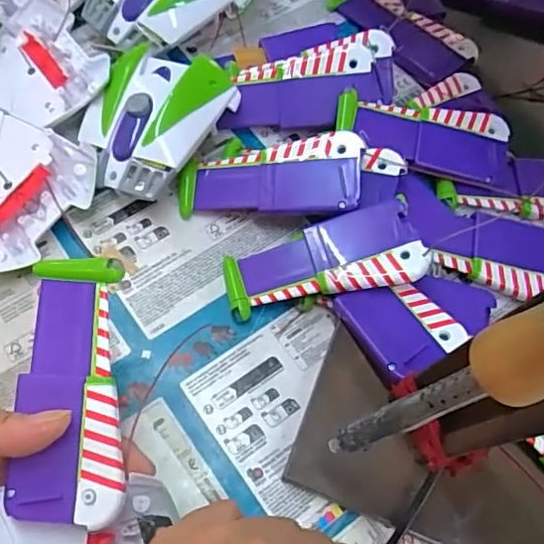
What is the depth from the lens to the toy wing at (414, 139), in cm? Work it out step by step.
Edge pixels: (334, 124), (508, 154)
Physical span parallel to the image plane ≈ 12.3 cm
Apparent span = sqrt((508 - 334)^2 + (154 - 124)^2) = 177 px
Focal length ≈ 560 px
Depth = focal length * physical span / apparent span = 560 * 12.3 / 177 = 38.9 cm
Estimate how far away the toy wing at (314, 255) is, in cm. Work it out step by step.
Edge pixels: (227, 294), (418, 236)
Physical span parallel to the image plane ≈ 12.3 cm
Apparent span = sqrt((418 - 227)^2 + (294 - 236)^2) = 200 px
Depth = focal length * physical span / apparent span = 560 * 12.3 / 200 = 34.4 cm
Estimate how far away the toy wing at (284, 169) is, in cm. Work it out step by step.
Edge pixels: (179, 181), (360, 171)
Physical span parallel to the image plane ≈ 11.9 cm
Apparent span = sqrt((360 - 179)^2 + (181 - 171)^2) = 181 px
Depth = focal length * physical span / apparent span = 560 * 11.9 / 181 = 36.8 cm
